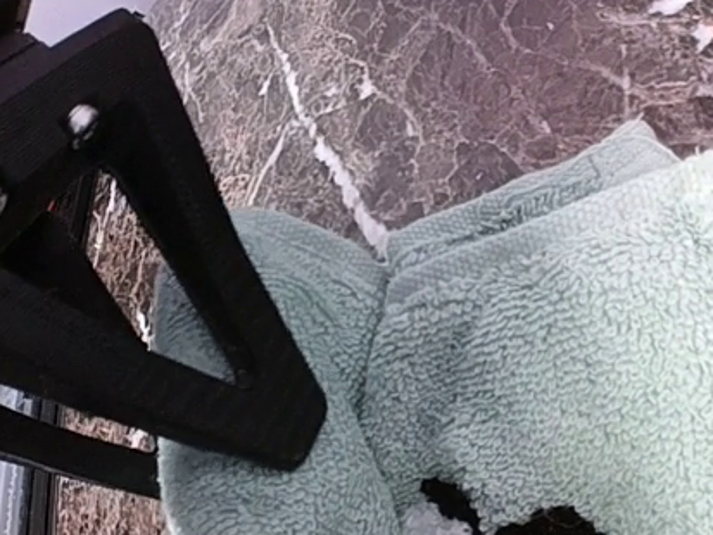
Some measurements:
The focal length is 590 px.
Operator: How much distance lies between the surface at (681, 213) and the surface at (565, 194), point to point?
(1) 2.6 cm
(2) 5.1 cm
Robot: 1
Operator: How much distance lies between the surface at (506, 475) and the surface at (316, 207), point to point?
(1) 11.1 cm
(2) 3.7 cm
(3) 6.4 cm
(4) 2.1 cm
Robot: 1
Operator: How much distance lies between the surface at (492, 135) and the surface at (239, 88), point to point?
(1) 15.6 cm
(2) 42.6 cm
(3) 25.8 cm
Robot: 1
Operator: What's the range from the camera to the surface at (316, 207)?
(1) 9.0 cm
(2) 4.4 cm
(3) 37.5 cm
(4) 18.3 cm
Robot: 4
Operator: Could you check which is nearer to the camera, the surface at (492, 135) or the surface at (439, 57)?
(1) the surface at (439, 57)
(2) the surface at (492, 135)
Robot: 2
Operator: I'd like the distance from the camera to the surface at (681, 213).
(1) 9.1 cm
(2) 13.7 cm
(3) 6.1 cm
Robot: 1
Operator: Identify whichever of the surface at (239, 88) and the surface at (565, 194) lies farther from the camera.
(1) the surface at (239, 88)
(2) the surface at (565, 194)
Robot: 1
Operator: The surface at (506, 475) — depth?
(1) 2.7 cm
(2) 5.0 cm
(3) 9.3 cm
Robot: 3
